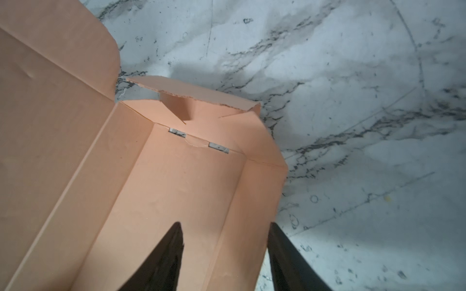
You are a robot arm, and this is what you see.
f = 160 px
the box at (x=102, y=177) fingertip range ... 12.4 centimeters
